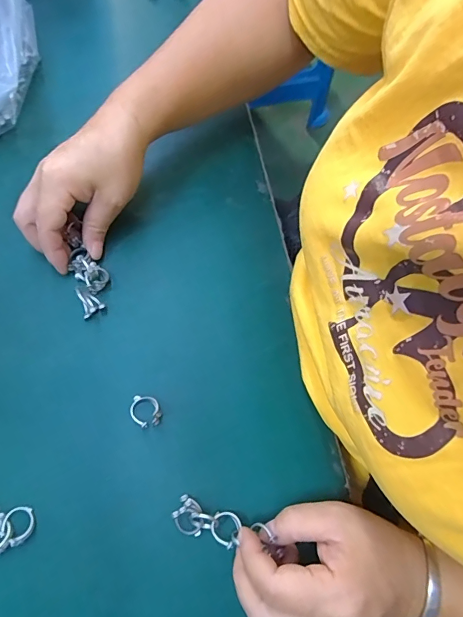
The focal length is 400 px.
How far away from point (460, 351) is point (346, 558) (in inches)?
5.43

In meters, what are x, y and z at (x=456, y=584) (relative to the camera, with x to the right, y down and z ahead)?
(0.129, 0.160, 0.234)

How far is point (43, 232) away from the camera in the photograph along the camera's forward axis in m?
0.299

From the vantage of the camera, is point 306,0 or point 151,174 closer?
point 306,0

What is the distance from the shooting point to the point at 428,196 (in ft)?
0.610

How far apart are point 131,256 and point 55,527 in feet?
0.704

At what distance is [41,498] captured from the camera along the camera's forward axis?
26.6 centimetres

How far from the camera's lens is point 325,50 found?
302 mm

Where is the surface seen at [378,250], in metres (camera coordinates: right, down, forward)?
(0.070, -0.028, 0.200)

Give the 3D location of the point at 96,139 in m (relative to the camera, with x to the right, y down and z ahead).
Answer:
(-0.100, -0.123, 0.291)

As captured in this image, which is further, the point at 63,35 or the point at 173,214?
the point at 63,35

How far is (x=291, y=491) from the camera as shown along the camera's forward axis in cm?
28.9

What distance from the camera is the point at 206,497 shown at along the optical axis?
0.917ft

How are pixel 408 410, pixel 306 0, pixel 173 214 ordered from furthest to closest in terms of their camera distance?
1. pixel 173 214
2. pixel 306 0
3. pixel 408 410

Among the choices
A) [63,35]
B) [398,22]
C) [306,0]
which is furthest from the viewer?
[63,35]

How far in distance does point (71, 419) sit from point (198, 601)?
0.154m

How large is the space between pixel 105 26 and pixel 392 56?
1.229 ft

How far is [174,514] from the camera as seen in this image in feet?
0.876

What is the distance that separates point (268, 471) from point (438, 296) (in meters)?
0.180

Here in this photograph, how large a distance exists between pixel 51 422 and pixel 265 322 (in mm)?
185

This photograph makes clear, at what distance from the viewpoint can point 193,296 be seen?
0.338 meters

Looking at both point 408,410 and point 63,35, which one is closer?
point 408,410

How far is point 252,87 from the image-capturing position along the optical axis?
343 millimetres
